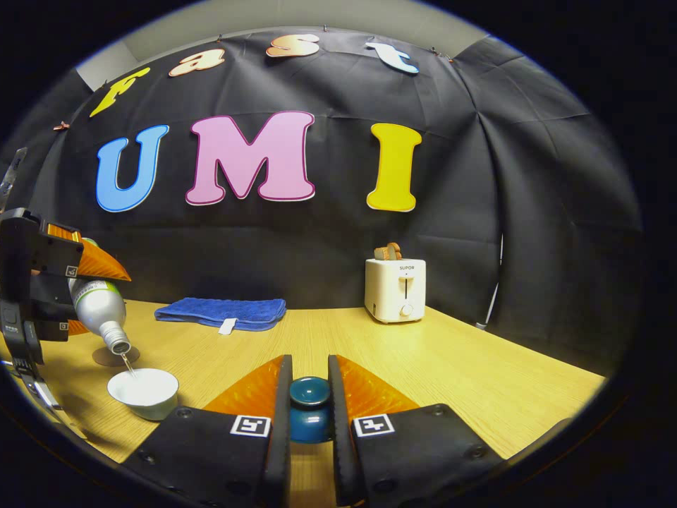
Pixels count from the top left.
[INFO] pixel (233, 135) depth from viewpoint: 534 millimetres
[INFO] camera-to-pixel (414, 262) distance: 507 millimetres
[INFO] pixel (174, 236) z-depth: 567 millimetres
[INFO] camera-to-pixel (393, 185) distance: 639 millimetres
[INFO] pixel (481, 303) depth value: 590 millimetres
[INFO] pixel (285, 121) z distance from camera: 555 millimetres
